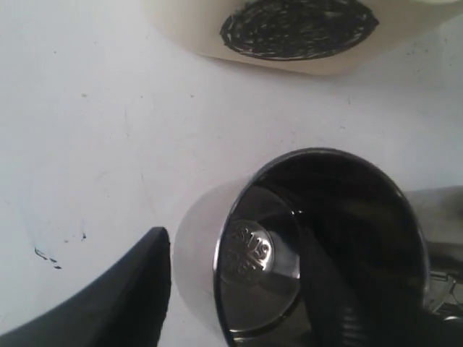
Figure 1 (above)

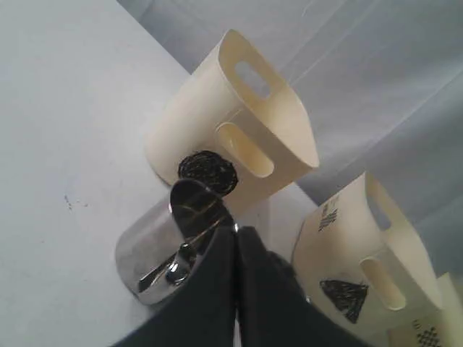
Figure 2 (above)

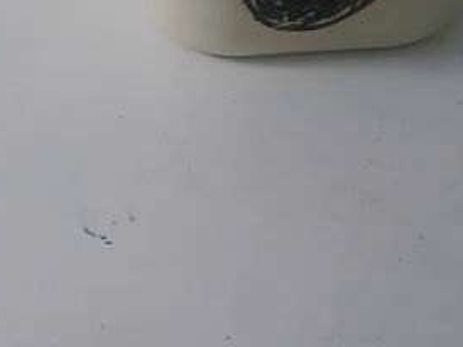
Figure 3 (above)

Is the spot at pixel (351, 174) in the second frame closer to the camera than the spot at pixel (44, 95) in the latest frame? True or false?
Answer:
False
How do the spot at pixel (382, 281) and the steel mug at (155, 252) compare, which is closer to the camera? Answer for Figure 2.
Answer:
The steel mug at (155, 252)
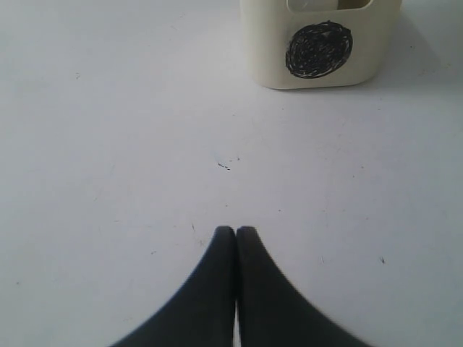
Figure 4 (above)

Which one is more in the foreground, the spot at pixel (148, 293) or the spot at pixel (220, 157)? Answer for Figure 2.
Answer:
The spot at pixel (148, 293)
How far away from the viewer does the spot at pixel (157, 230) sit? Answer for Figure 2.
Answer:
0.282 m
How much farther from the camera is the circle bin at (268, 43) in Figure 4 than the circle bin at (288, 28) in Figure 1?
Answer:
0.191 m
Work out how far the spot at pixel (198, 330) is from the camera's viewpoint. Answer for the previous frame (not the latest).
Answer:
0.283 m
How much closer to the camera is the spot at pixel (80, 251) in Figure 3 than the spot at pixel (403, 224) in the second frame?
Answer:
0.371 m
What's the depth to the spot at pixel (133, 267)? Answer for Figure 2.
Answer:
0.302 m
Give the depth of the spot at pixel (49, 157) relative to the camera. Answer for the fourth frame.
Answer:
0.343 m
